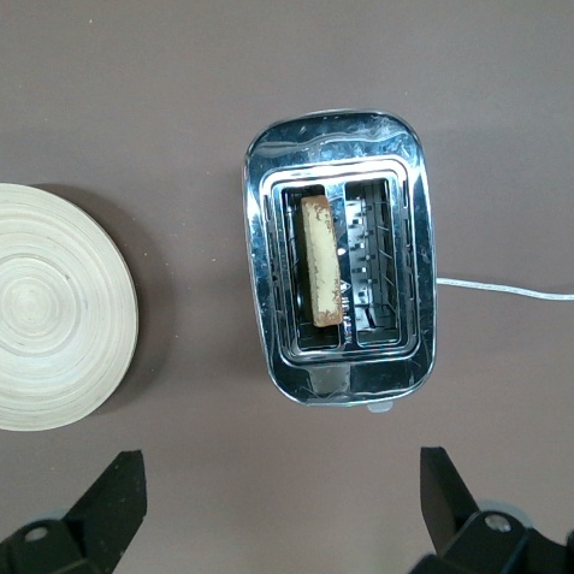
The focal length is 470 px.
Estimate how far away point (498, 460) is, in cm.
60.8
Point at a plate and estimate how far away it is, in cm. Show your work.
Location: (31, 306)
Endpoints: (32, 188), (32, 430)
Size in the image = 430 - 188 = 242 px
Physical size ≈ 29.8 cm
Depth = focal length · physical size / size in the image = 470 · 29.8 / 242 = 57.9 cm
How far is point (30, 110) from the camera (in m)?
0.554
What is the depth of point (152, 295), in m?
0.587
